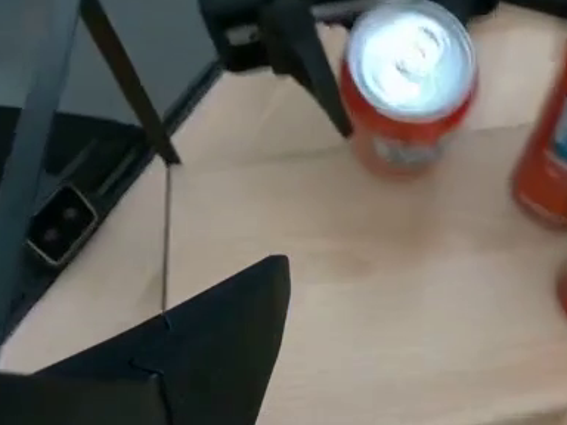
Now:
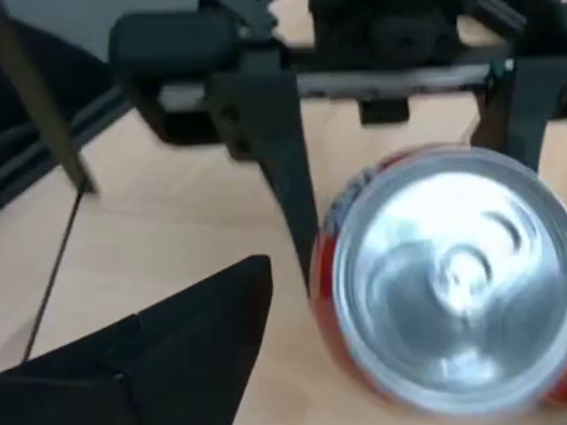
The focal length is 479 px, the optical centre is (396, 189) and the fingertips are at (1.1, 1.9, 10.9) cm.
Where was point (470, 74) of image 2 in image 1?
out of view
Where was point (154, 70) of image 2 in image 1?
[225, 12]
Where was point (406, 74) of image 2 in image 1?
out of view
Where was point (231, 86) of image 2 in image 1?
[270, 11]
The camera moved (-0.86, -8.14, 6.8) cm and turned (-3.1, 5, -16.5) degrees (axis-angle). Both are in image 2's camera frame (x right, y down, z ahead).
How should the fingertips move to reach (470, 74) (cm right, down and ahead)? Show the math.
Same point in image 1: out of view, so can't triangulate
Estimated depth ≈ 18.7 cm
Right of the camera = (x − centre x) × depth / focal length = (470 − 396) × 18.7 / 479 = 2.9 cm
Down from the camera = (y − centre y) × depth / focal length = (74 − 189) × 18.7 / 479 = -4.5 cm
Offset = (right, down, depth) − fingertips = (2.9, -4.5, 18.7) − (1.1, 1.9, 10.9) = (1.8, -6.4, 7.8) cm
Between the fingers? no
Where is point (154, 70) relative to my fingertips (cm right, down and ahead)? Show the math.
Same point in image 1: (225, 12)
Lens distortion: small
Corrected for the turn = (225, 12) rotated by (3.1, -5, 16.5) degrees = (237, -74)
Shift in y = -74 − 70 = -144 px
Pixels from centre = -74 − 189 = -263 px
Depth = (focal length × move down − pixels from centre × move ahead) / shift = (479 × (-8.14) − (-263) × 6.8) / (-144) = (-3899.06 − (-1788.4)) / (-144) = -2110.66 / (-144) = 14.7 cm
Right of the camera = (x − centre x) × depth / focal length = (154 − 396) × 14.7 / 479 = -7.4 cm
Down from the camera = (y − centre y) × depth / focal length = (70 − 189) × 14.7 / 479 = -3.7 cm
Offset = (right, down, depth) − fingertips = (-7.4, -3.7, 14.7) − (1.1, 1.9, 10.9) = (-8.5, -5.6, 3.8) cm
Between the fingers? no
